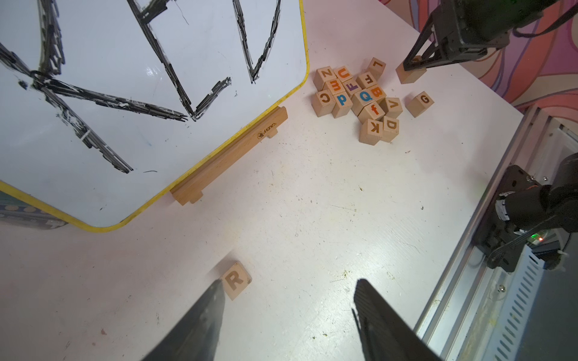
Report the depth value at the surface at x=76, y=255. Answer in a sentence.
The surface at x=76, y=255 lies at roughly 25.4 centimeters from the camera.
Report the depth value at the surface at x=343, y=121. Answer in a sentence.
The surface at x=343, y=121 lies at roughly 38.4 centimeters from the camera.
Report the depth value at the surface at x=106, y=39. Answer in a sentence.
The surface at x=106, y=39 lies at roughly 15.7 centimeters from the camera.
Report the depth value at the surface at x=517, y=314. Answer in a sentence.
The surface at x=517, y=314 lies at roughly 30.9 centimeters from the camera.
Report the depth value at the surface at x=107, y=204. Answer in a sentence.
The surface at x=107, y=204 lies at roughly 20.8 centimeters from the camera.
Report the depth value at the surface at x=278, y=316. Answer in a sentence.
The surface at x=278, y=316 lies at roughly 26.5 centimeters from the camera.
